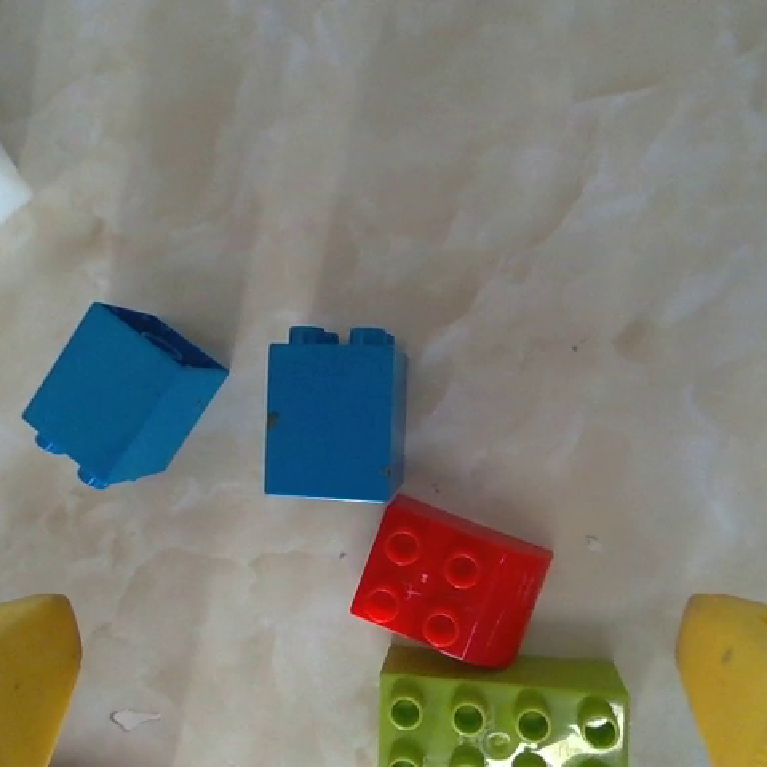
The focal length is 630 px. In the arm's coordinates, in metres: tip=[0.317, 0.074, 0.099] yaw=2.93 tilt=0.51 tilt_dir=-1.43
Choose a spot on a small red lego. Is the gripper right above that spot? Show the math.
Small red lego: at (448, 582)
Spot straight below the gripper: (430, 532)
Offset right in the picture ≈ 0.005 m
Offset up in the picture ≈ -0.012 m
Picture right, in the arm's axes = (cos(yaw), sin(yaw)) = (cos(2.93), sin(2.93)) = (-0.978, 0.210)
Picture up, in the arm's axes = (-sin(yaw), cos(yaw)) = (-0.210, -0.978)
Move = offset right × picture right + offset up × picture up = 0.005 × (-0.978, 0.210) + (-0.012) × (-0.210, -0.978) = (-0.002, 0.013) m
New position = tip + move = (0.317, 0.074) + (-0.002, 0.013) = (0.315, 0.087) m
Length of the move = √((-0.002)² + 0.013²) = 0.013 m
Lined up (within 0.02 m)? 0.013 < 0.02, so yes
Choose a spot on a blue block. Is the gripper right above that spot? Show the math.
Blue block: at (128, 387)
Spot straight below the gripper: (430, 532)
Offset right in the picture ≈ -0.077 m
Offset up in the picture ≈ 0.038 m
Picture right, in the arm's axes = (cos(yaw), sin(yaw)) = (cos(2.93), sin(2.93)) = (-0.978, 0.210)
Picture up, in the arm's axes = (-sin(yaw), cos(yaw)) = (-0.210, -0.978)
Move = offset right × picture right + offset up × picture up = -0.077 × (-0.978, 0.210) + 0.038 × (-0.210, -0.978) = (0.067, -0.053) m
New position = tip + move = (0.317, 0.074) + (0.067, -0.053) = (0.384, 0.021) m
Length of the move = √(0.067² + (-0.053)²) = 0.085 m
Lined up (within 0.02 m)? 0.085 ≥ 0.02, so no
